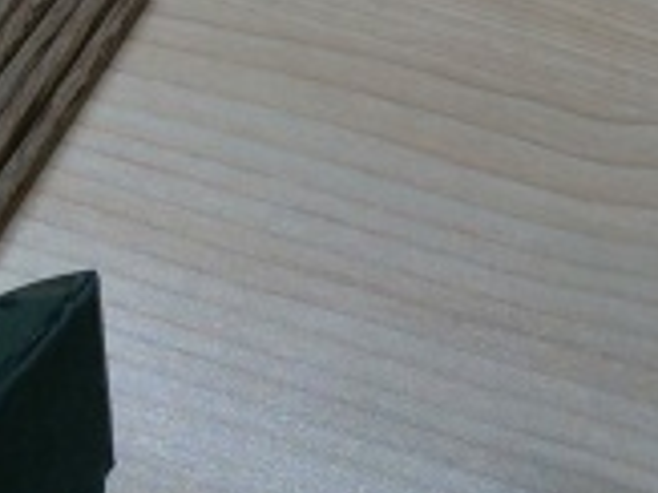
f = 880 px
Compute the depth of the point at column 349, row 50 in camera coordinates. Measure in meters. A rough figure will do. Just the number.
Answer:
0.17
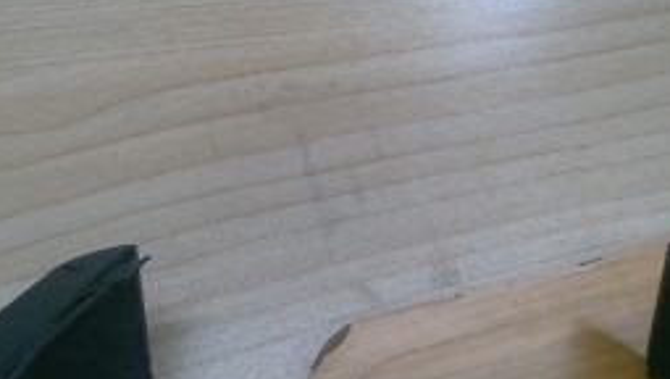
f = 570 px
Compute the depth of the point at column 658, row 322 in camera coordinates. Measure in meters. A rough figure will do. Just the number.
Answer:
0.09
